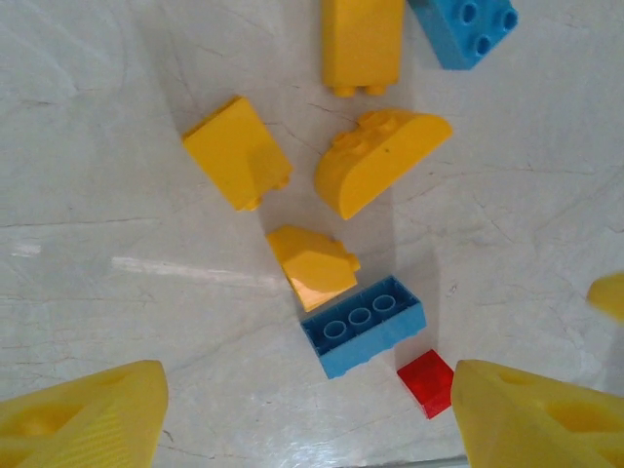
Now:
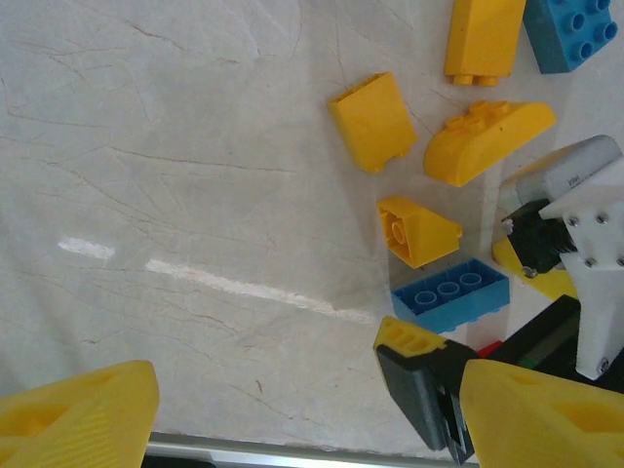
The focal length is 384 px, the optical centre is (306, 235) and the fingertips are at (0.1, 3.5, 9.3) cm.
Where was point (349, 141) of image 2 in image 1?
[213, 179]
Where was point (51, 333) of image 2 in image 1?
out of view
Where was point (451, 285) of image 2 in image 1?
[363, 312]
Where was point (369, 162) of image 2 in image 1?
[240, 199]
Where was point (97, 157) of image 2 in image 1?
out of view
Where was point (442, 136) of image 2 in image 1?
[328, 156]
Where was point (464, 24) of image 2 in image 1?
[331, 30]
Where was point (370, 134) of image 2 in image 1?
[235, 168]
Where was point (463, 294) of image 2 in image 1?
[375, 324]
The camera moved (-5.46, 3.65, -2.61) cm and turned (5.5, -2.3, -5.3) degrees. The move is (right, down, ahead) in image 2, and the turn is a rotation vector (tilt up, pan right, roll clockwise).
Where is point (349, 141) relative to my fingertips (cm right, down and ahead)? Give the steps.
Same point in image 1: (213, 179)
Lens distortion: small
With the camera's turn undone = (213, 179) rotated by (-5.5, 2.3, 5.3) degrees = (234, 209)
Parallax in x = 234 - 349 = -115 px
Pixels from centre = 234 - 306 = -72 px
Depth = (focal length * move right - pixels from centre * move ahead) / parallax = (384 * (-5.46) - (-72) * (-2.61)) / (-115) = (-2096.64 - 187.92) / (-115) = -2284.56 / (-115) = 19.9 cm
Right of the camera = (x - centre x) * depth / focal length = (349 - 306) * 19.9 / 384 = 2.2 cm
Down from the camera = (y - centre y) * depth / focal length = (141 - 235) * 19.9 / 384 = -4.9 cm
From the fingertips = (right, down, depth) - fingertips = (2.2, -4.9, 19.9) - (0.1, 3.5, 9.3) = (2.1, -8.4, 10.6) cm
Is that point where the fingertips would close? no
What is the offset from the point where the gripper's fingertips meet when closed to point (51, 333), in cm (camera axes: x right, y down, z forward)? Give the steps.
Same point in image 1: out of view, so can't triangulate
Depth by eye ~ 19.6 cm
Right of the camera ~ -13.2 cm
Down from the camera ~ 5.1 cm
From the fingertips = (right, down, depth) - fingertips = (-13.2, 5.1, 19.6) - (0.1, 3.5, 9.3) = (-13.3, 1.6, 10.3) cm
Is that point where the fingertips would close? no
